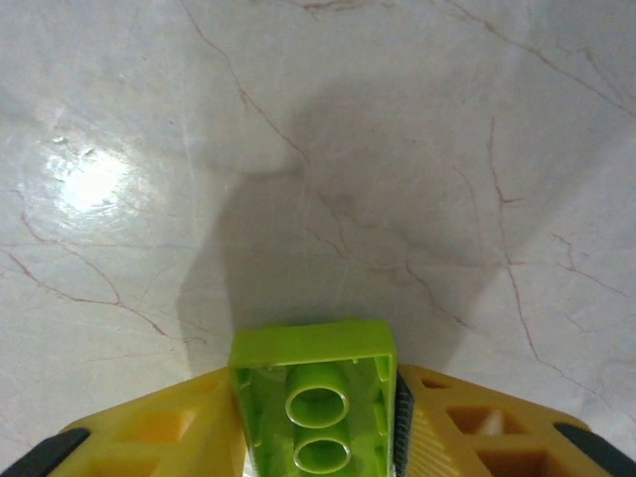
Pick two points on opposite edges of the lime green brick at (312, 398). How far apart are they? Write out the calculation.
True size ≈ 3.1 cm
Edges: (237, 398), (393, 398)
Size in the image = 393 - 237 = 156 px
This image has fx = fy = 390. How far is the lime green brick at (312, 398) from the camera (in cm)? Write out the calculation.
Depth = focal length · true size / size in the image = 390 · 3.1 / 156 = 7.8 cm
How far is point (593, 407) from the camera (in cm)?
10.2
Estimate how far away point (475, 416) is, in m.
0.071
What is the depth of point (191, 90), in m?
0.063
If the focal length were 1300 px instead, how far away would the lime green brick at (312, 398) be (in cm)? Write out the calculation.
Depth = focal length · true size / size in the image = 1300 · 3.1 / 156 = 25.8 cm
